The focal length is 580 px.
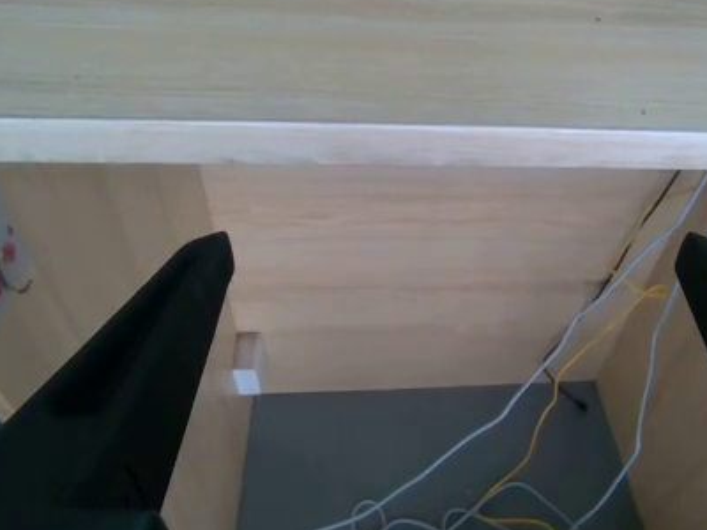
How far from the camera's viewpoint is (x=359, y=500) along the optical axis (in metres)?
1.03

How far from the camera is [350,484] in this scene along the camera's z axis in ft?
3.45

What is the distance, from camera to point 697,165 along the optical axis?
9.20 inches

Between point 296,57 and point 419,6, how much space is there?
7.3cm

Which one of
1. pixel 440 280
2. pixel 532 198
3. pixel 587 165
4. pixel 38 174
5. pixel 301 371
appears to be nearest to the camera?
pixel 587 165

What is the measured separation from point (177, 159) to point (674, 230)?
0.85 metres

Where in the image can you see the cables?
(532,444)

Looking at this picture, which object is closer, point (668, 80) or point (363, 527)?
point (668, 80)

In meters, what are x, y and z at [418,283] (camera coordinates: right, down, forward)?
(0.102, 0.034, 0.948)

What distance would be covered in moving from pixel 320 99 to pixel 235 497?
0.93 meters

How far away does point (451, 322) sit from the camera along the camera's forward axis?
1028mm

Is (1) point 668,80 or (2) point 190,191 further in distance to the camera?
(2) point 190,191

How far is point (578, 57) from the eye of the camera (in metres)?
0.25

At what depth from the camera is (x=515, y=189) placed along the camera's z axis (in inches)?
32.57

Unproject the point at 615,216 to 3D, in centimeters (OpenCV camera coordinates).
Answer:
(40.0, -7.3, 85.9)

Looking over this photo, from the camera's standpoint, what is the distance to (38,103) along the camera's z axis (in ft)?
0.76

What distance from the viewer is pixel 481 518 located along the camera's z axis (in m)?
1.01

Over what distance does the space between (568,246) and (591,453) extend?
0.45 meters
